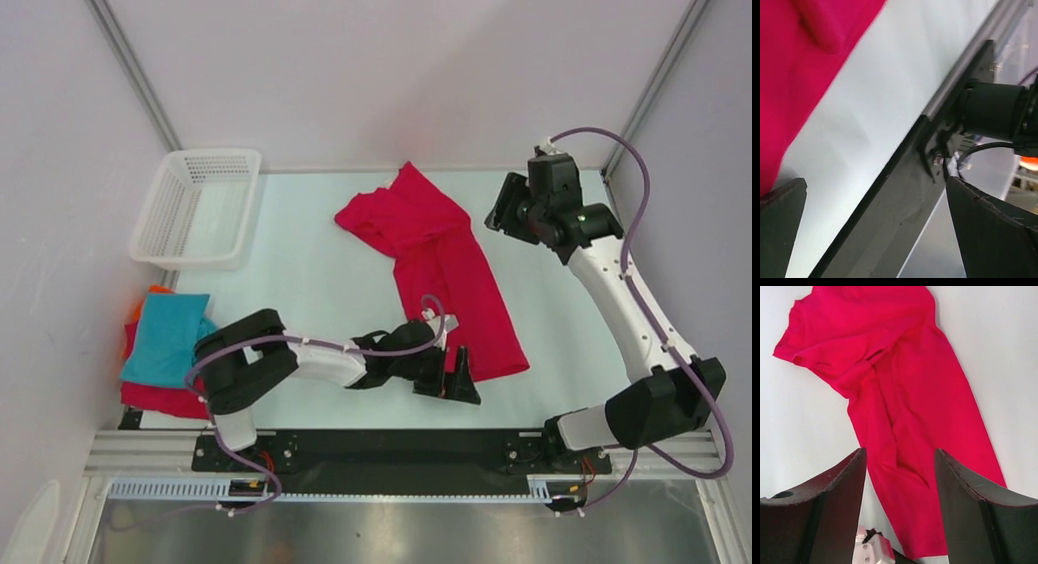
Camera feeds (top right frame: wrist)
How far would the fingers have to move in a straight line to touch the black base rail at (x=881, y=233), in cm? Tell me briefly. The separation between the fingertips and the black base rail at (x=881, y=233) measures 10.8 centimeters.
